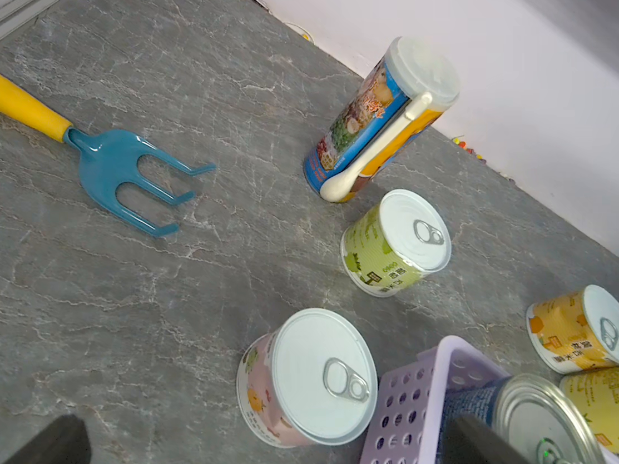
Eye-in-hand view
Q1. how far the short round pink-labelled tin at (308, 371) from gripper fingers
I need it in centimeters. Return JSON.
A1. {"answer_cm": 14.4}

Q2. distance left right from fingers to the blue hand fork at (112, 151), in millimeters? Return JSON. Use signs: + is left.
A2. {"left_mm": 119}

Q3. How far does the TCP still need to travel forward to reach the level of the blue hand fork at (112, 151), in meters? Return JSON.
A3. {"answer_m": 0.232}

